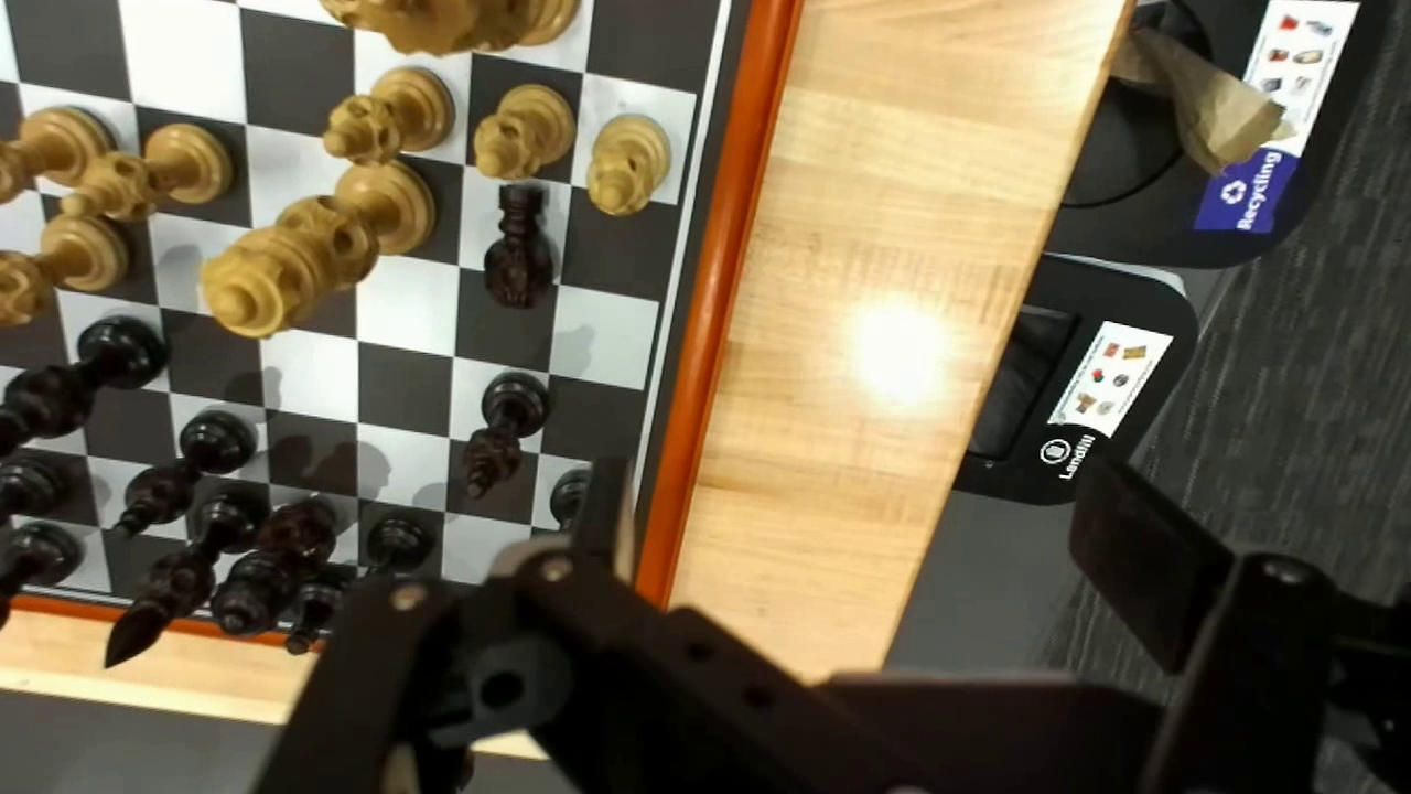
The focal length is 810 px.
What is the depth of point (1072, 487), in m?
0.949
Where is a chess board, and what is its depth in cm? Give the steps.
Location: (355, 389)
Endpoints: (56, 309), (691, 309)
Size in pixels = 691 - 56 = 635 px
True size: about 25.5 cm
Depth = focal length * true size / size in pixels = 810 * 25.5 / 635 = 32.5 cm
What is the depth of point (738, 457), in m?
0.376
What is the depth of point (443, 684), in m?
0.105
